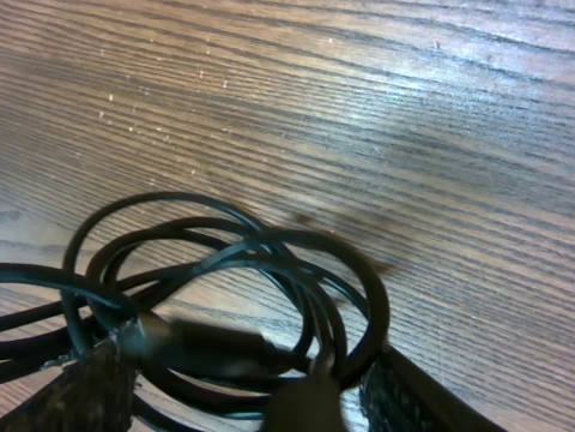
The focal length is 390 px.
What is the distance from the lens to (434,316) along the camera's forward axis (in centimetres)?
16.0

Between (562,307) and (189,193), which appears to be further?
(189,193)

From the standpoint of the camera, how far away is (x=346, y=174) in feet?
0.530

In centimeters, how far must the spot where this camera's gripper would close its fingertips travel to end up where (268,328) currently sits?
9.1

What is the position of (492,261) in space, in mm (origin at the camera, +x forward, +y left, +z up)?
(151, -76, -17)

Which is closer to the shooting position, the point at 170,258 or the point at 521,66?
the point at 521,66

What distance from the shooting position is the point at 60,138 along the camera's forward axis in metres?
0.205

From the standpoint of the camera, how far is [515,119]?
14.1cm

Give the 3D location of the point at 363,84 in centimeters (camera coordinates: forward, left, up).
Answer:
(15.4, -2.9, 5.1)

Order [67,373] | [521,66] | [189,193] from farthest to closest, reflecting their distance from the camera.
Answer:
[189,193] → [521,66] → [67,373]

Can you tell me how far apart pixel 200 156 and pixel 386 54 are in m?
0.090

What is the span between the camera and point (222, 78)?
171mm

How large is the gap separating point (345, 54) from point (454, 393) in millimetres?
142

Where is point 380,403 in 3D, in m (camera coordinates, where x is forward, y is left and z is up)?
(0.084, -0.020, -0.040)

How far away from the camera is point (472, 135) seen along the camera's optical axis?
0.146 metres

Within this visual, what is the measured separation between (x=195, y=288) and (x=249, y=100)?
95 millimetres

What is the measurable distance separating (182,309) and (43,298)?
10.3 cm

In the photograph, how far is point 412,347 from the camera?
0.165m

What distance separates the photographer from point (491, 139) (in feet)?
0.474

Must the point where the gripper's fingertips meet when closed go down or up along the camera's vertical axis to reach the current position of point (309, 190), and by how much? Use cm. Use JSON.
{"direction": "up", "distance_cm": 4.5}

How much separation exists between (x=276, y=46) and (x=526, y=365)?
0.158 m

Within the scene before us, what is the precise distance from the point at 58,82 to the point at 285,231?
14.9 cm

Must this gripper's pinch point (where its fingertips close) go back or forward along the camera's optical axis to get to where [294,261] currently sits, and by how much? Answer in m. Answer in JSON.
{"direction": "forward", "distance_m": 0.073}

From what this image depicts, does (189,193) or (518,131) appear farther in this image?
(189,193)

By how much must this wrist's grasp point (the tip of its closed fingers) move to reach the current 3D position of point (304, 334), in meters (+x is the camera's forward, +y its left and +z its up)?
(0.075, -0.015, -0.017)

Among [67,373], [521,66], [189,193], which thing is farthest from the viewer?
[189,193]

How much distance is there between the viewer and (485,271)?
0.498 feet
